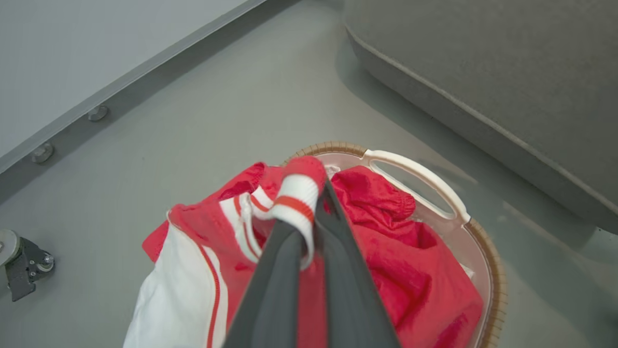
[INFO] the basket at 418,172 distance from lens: 234 millimetres
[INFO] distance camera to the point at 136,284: 340 millimetres
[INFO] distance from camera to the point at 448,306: 192 millimetres
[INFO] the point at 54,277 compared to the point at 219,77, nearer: the point at 54,277
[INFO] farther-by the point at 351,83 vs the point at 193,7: 87 millimetres
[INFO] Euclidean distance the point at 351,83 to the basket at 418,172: 313 millimetres
